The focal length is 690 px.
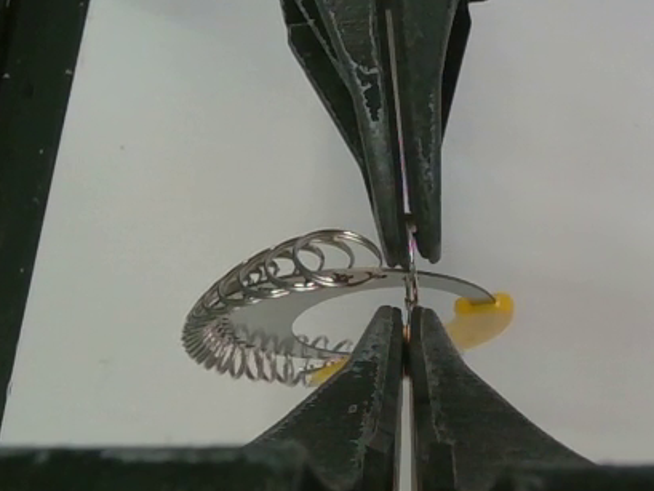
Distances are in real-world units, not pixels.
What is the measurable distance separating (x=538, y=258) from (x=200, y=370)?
261 mm

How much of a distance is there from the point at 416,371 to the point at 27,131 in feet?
1.109

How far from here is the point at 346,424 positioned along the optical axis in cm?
8.6

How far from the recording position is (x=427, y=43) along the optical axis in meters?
0.141

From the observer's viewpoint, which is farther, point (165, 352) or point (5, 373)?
point (165, 352)

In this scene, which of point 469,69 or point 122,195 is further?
point 469,69

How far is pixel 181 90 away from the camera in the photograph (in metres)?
0.425

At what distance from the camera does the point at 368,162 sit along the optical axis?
151mm

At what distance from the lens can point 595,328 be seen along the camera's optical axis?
50.2cm

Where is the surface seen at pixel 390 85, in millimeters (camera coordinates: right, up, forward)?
(14, 34, 144)

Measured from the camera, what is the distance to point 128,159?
1.312 feet

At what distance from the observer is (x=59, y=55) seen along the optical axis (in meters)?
0.408

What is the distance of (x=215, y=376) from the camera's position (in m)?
0.383

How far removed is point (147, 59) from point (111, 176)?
7.8 cm

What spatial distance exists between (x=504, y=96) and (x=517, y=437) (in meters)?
0.489

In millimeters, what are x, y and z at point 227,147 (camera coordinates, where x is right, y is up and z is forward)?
(-58, 59, 426)

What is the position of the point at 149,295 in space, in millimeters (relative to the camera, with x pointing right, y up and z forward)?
(-93, -27, 383)

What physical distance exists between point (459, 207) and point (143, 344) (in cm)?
23.4

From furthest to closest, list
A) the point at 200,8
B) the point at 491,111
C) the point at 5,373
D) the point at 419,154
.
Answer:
1. the point at 491,111
2. the point at 200,8
3. the point at 5,373
4. the point at 419,154

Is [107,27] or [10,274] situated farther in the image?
[107,27]

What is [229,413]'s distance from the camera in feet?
1.247

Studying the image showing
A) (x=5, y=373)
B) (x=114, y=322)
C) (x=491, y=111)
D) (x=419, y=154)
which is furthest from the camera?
(x=491, y=111)

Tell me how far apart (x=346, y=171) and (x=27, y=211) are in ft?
0.612
